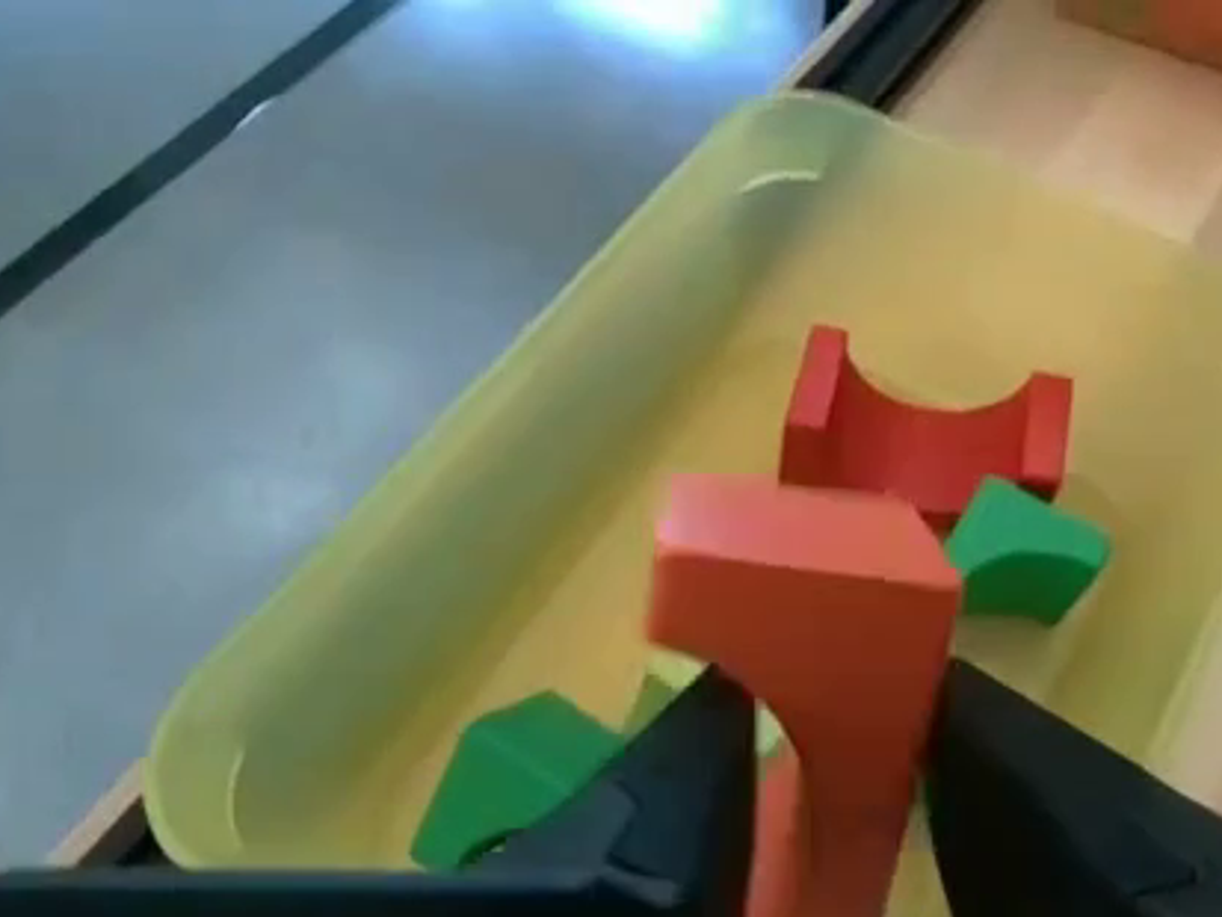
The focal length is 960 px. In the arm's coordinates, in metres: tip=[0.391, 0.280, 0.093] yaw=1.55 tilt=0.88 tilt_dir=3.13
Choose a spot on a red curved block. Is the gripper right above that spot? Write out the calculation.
Red curved block: pixel (924, 439)
Where the gripper would land: (816, 709)
Gap right in the image ≈ 0.034 m
Gap up in the image ≈ 0.094 m
Image right, in the arm's axes = (cos(yaw), sin(yaw)) = (cos(1.55), sin(1.55)) = (0.021, 1.000)
Image up, in the arm's axes = (-sin(yaw), cos(yaw)) = (-1.000, 0.021)
Move = gap right × image right + gap up × image up = 0.034 × (0.021, 1.000) + 0.094 × (-1.000, 0.021) = (-0.093, 0.036) m
Goal = tip + move = (0.391, 0.280) + (-0.093, 0.036) = (0.298, 0.316) m
Distance to move = √((-0.093)² + 0.036²) = 0.100 m
Lined up (within 0.02 m)? 0.100 ≥ 0.02, so no
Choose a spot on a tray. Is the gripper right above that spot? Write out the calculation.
Tray: pixel (483, 507)
Where the gripper would land: (816, 709)
Gap right in the image ≈ -0.056 m
Gap up in the image ≈ 0.058 m
Image right, in the arm's axes = (cos(yaw), sin(yaw)) = (cos(1.55), sin(1.55)) = (0.021, 1.000)
Image up, in the arm's axes = (-sin(yaw), cos(yaw)) = (-1.000, 0.021)
Move = gap right × image right + gap up × image up = -0.056 × (0.021, 1.000) + 0.058 × (-1.000, 0.021) = (-0.059, -0.055) m
Goal = tip + move = (0.391, 0.280) + (-0.059, -0.055) = (0.332, 0.225) m
Distance to move = √((-0.059)² + (-0.055)²) = 0.081 m
Lined up (within 0.02 m)? 0.081 ≥ 0.02, so no
